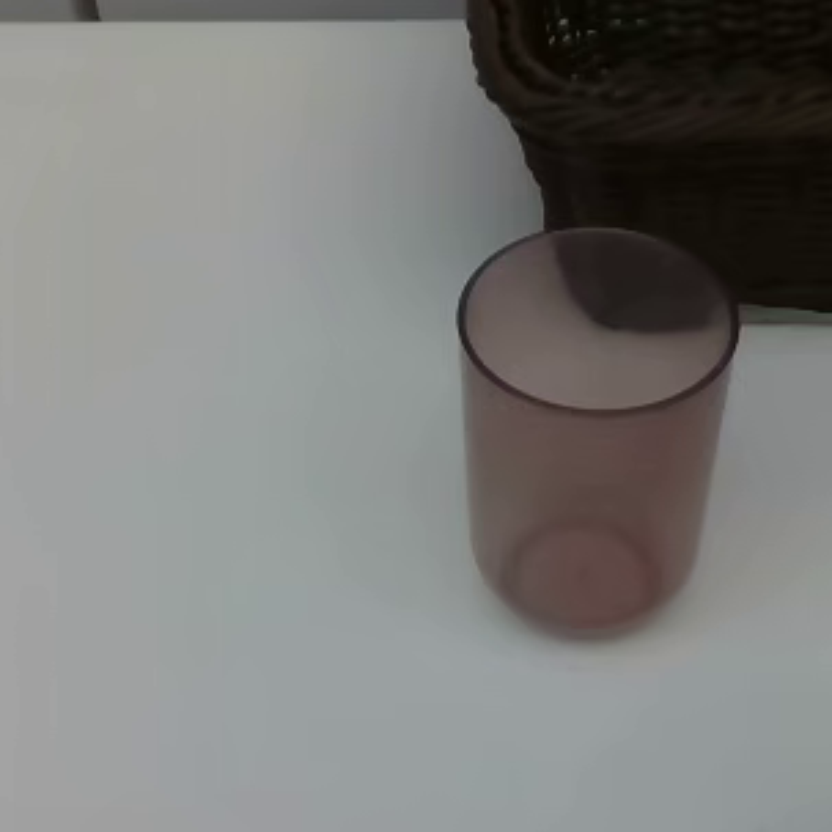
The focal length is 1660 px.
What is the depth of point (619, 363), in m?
0.443
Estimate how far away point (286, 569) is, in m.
0.482
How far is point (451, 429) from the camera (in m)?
0.516
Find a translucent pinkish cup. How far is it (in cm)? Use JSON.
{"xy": [597, 333], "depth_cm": 43.9}
